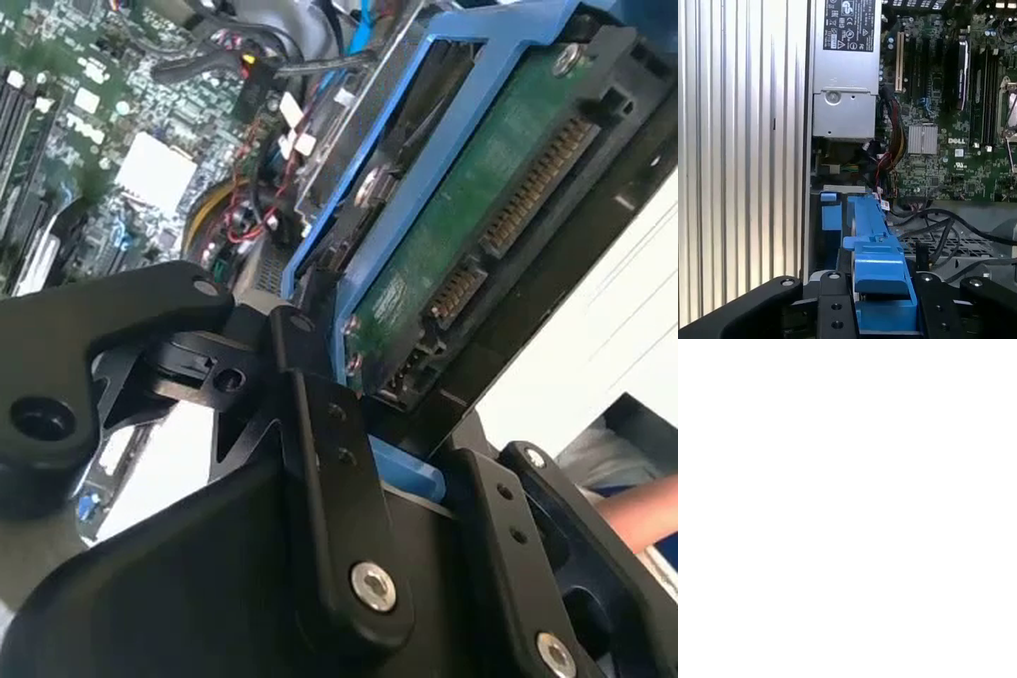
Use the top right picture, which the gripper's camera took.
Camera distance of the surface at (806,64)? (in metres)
Roughly 0.289 m from the viewpoint.
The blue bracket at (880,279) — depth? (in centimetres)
It's roughly 9.8 cm from the lens.
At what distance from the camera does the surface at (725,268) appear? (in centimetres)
It's 46.9 cm away.
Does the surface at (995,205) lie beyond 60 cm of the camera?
no
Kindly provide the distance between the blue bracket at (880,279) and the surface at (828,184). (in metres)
Around 0.234 m.
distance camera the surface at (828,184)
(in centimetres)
Estimated at 32.8 cm.
